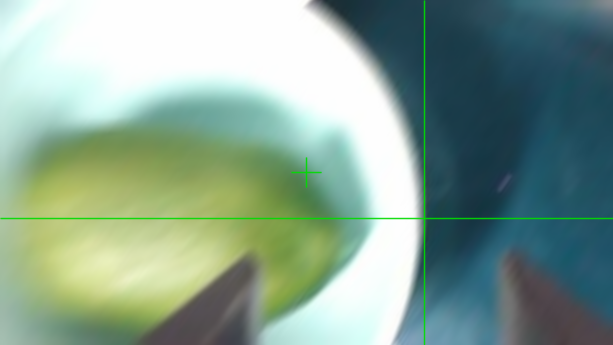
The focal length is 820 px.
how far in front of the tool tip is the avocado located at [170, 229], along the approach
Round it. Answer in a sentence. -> In the pointing direction, the distance still to close between the jaws and the avocado located at [170, 229] is 2 inches.
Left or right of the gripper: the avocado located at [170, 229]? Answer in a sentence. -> To reach the avocado located at [170, 229], the hand has to go left.
